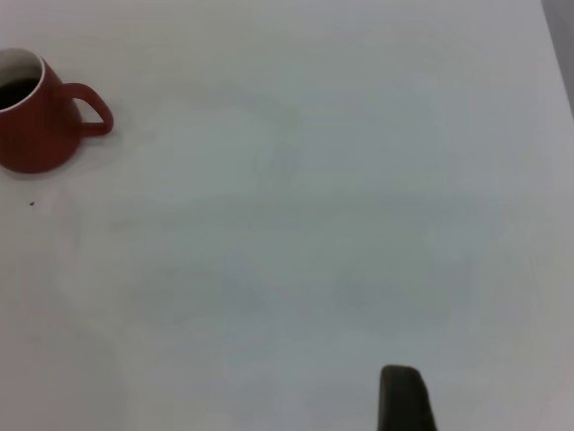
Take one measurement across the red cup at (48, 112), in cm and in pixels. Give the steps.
Real span ~ 10.1 cm
Endpoints: (48, 66), (48, 170)
Span in the image = 170 - 66 = 104 px
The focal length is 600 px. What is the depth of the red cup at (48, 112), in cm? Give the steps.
Distance from the camera = focal length * real span / span in the image = 600 * 10.1 / 104 = 58.3 cm
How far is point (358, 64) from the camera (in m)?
0.654
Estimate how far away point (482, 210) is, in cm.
56.1
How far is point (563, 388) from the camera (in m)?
0.478
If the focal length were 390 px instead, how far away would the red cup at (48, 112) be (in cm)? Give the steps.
Distance from the camera = focal length * real span / span in the image = 390 * 10.1 / 104 = 37.9 cm
